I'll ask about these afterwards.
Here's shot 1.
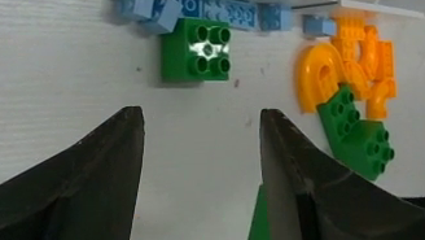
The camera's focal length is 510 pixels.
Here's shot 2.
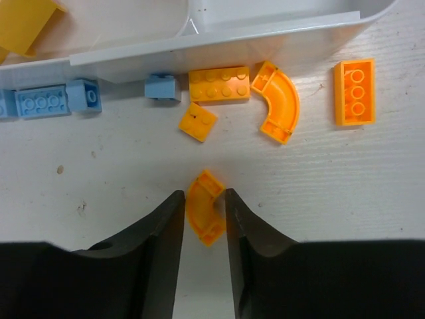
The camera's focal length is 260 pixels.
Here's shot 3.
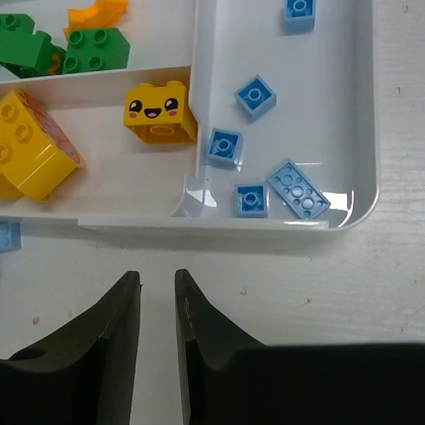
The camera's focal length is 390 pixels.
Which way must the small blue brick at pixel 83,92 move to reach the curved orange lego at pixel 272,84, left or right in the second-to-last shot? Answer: right
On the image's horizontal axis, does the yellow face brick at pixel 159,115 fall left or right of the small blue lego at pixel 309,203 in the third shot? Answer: left
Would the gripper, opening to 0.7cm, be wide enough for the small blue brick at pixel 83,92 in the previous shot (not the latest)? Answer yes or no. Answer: no
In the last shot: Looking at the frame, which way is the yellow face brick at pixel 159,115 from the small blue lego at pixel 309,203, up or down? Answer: up
